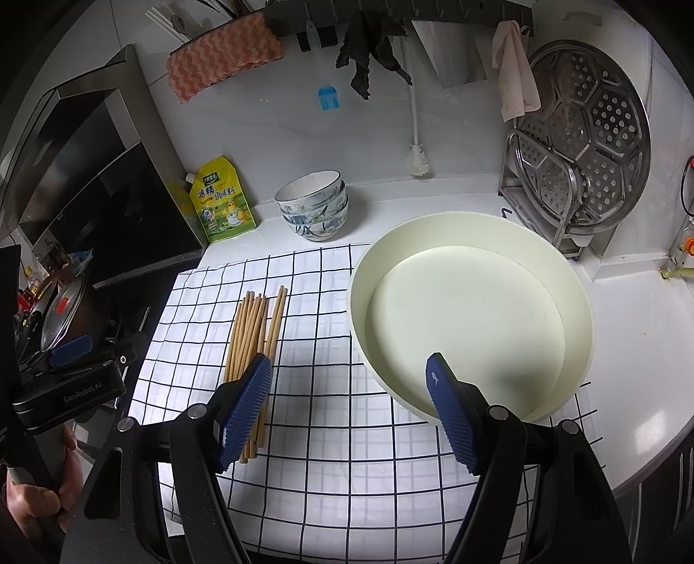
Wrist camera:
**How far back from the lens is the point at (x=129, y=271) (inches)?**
22.0 in.

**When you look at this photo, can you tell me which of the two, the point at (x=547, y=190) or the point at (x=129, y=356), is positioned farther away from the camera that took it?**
The point at (x=547, y=190).

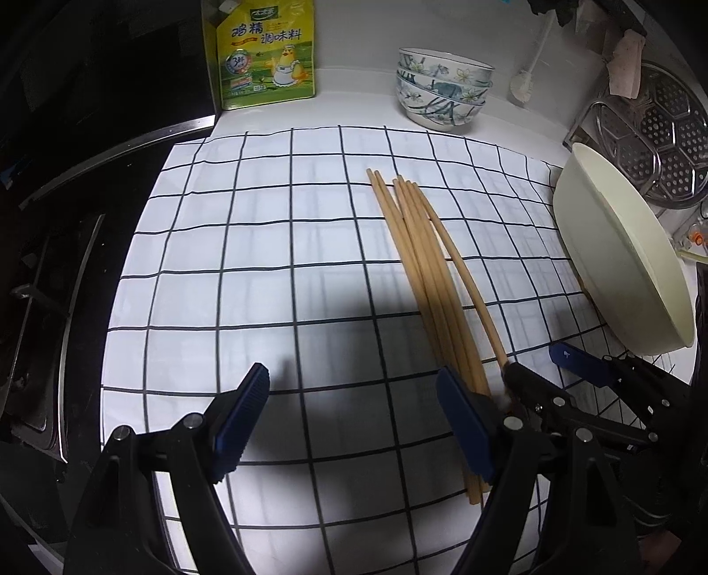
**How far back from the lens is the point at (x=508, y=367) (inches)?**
5.7 in.

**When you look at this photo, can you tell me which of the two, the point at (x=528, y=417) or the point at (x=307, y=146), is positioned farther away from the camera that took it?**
The point at (x=307, y=146).

